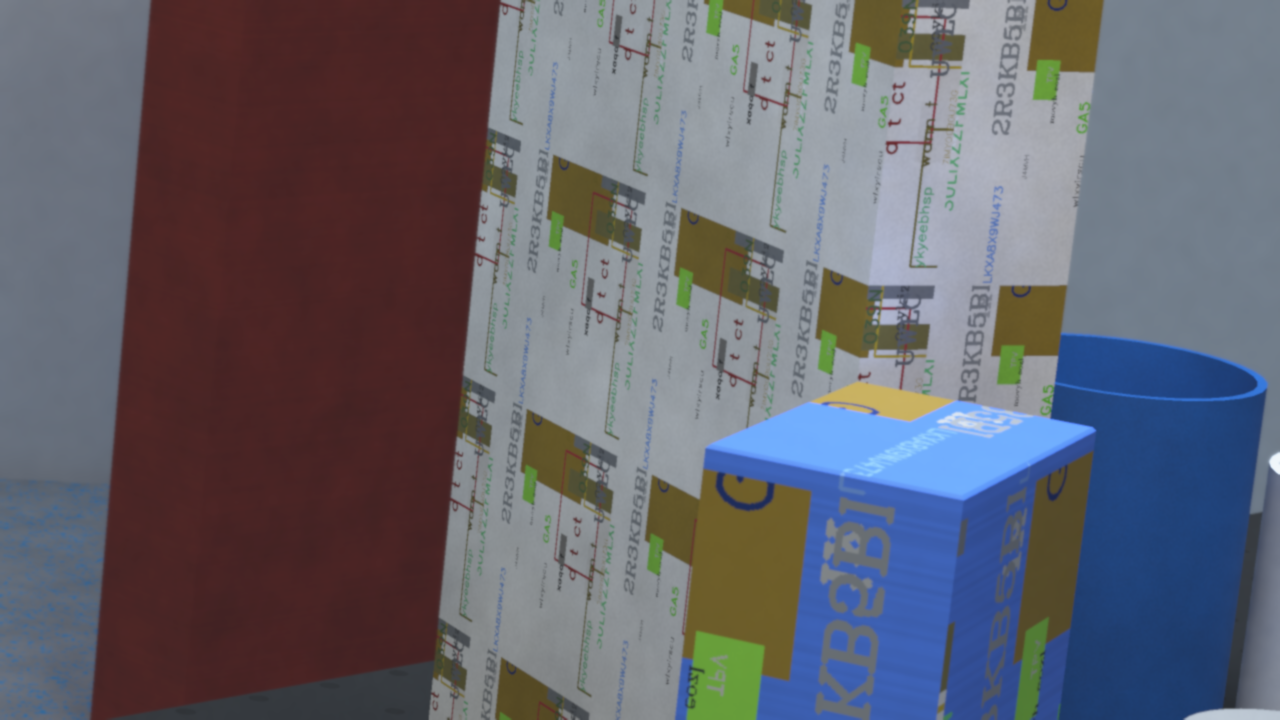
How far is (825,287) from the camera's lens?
107.8 centimetres

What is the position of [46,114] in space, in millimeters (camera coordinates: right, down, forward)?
(-593, -245, 4446)

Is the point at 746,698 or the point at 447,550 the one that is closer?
the point at 746,698

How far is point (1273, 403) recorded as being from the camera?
4.77m

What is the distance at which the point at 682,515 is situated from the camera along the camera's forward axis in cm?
113.9

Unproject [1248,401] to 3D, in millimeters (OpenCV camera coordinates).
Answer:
(184, 13, 1348)

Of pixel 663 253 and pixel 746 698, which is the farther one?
pixel 663 253

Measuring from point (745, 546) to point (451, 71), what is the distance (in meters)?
2.71

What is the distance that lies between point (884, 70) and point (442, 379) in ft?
8.85

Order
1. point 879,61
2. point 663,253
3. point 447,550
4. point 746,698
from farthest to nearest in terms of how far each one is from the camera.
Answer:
point 447,550 → point 663,253 → point 879,61 → point 746,698

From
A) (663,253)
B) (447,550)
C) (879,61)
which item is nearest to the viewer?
(879,61)

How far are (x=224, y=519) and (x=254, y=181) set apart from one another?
278 millimetres

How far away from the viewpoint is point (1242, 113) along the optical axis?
4.69 metres

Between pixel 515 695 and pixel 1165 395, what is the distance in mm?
290

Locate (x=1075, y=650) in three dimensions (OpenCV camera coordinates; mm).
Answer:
(132, 88, 1347)

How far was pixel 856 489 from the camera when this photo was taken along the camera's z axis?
37.88 inches

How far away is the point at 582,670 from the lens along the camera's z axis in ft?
3.89

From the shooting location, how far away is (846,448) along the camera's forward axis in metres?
0.99

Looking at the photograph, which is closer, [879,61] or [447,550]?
[879,61]

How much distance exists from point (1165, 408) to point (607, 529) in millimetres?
230

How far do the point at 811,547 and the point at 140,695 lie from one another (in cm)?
271.8

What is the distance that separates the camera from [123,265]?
4.50 meters

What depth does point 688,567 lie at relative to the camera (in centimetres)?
113.7
